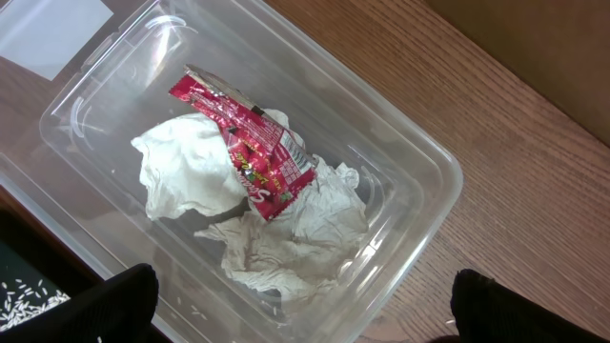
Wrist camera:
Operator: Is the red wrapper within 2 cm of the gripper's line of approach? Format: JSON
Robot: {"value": false}
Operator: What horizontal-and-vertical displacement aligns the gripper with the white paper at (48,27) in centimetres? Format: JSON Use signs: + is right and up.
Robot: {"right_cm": -20.2, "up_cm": 6.9}
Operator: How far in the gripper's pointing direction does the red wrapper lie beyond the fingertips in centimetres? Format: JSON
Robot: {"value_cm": 15.5}
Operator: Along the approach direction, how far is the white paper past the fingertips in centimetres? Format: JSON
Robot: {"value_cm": 19.5}
